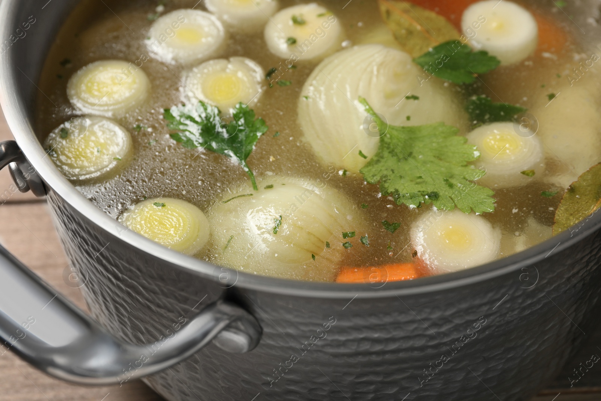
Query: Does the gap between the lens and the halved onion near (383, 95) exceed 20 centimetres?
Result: Yes
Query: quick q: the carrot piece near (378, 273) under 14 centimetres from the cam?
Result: No
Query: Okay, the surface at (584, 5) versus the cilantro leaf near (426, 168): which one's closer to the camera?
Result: The cilantro leaf near (426, 168)
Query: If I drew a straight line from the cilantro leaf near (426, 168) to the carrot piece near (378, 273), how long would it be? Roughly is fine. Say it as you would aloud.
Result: Four centimetres
